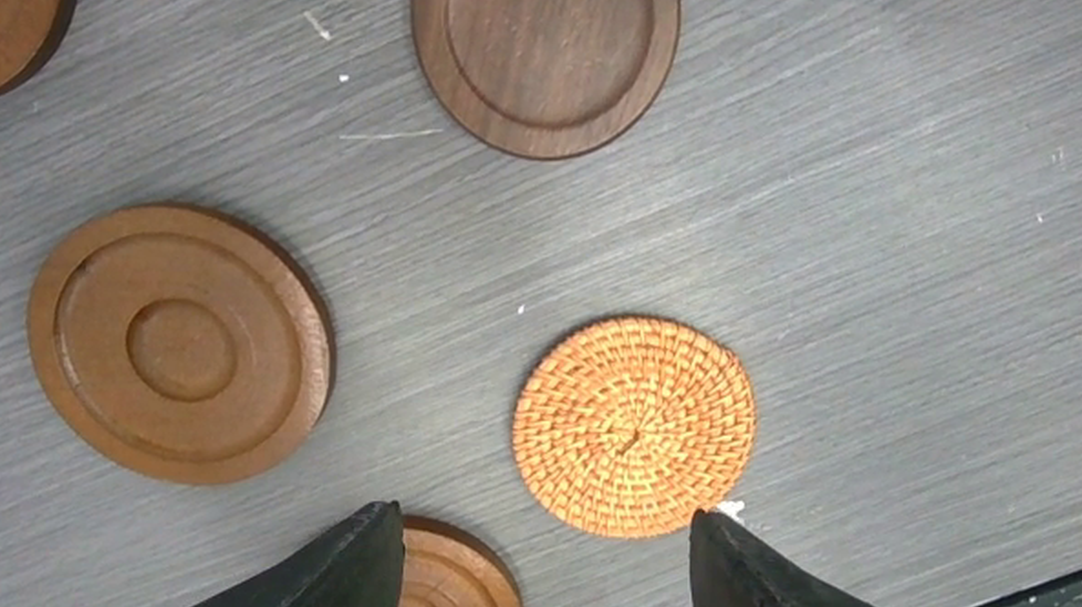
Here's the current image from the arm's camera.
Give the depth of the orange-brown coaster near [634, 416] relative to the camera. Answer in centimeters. 32.1 cm.
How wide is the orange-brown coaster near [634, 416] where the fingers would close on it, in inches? 3.9 in.
